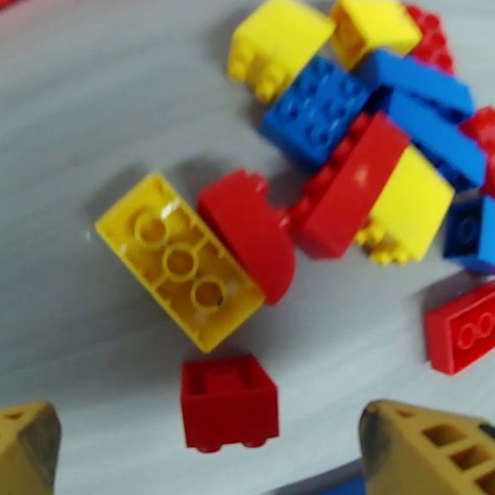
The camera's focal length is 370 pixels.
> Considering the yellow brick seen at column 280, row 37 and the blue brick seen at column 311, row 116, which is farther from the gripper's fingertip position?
the yellow brick
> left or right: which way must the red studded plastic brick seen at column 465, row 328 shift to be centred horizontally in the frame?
left
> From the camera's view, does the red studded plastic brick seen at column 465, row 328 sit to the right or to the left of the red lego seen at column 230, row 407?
right
